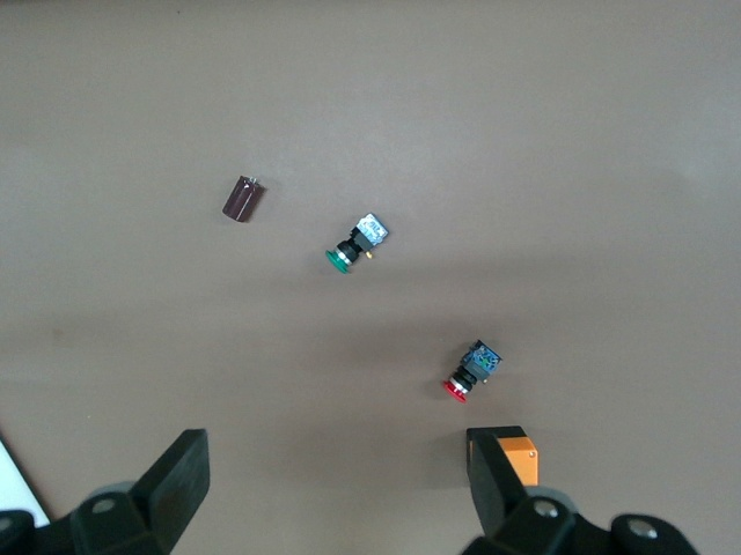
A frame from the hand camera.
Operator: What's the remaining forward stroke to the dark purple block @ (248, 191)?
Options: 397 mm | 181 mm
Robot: 397 mm
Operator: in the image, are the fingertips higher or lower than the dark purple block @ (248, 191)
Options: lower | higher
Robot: lower
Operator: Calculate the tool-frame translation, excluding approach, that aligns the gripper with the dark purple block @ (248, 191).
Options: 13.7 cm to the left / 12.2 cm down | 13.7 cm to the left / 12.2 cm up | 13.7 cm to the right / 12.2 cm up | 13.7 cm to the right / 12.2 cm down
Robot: 13.7 cm to the left / 12.2 cm up
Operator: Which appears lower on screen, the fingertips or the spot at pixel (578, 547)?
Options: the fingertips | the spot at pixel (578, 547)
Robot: the spot at pixel (578, 547)
